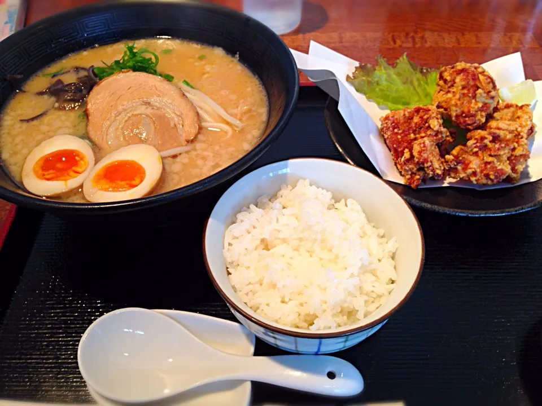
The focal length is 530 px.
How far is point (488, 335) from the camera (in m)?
0.299
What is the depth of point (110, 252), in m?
0.332
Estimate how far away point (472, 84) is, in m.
0.372
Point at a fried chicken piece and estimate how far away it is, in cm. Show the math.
Position in the image: (416, 142)
Edges: (406, 108), (427, 179)
Apparent span = sqrt((427 - 406)**2 + (179 - 108)**2) = 74 px
Actual span ~ 5.0 cm
Distance from the camera = focal length * actual span / apparent span = 530 * 5.0 / 74 = 35.8 cm
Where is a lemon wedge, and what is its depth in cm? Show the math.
Position in the image: (519, 93)
Edges: (498, 95), (536, 92)
Apparent span = sqrt((536 - 498)**2 + (95 - 92)**2) = 38 px
Actual span ~ 2.8 cm
Distance from the camera = focal length * actual span / apparent span = 530 * 2.8 / 38 = 39.1 cm
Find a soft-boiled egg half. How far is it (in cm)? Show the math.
Position in the image: (124, 174)
Edges: (84, 193), (160, 157)
Apparent span = sqrt((160 - 84)**2 + (193 - 157)**2) = 84 px
Actual span ~ 5.3 cm
Distance from the camera = focal length * actual span / apparent span = 530 * 5.3 / 84 = 33.4 cm
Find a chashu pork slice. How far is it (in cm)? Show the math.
Position in the image: (139, 113)
Edges: (86, 107), (198, 119)
Apparent span = sqrt((198 - 86)**2 + (119 - 107)**2) = 113 px
Actual span ~ 7.8 cm
Distance from the camera = focal length * actual span / apparent span = 530 * 7.8 / 113 = 36.6 cm
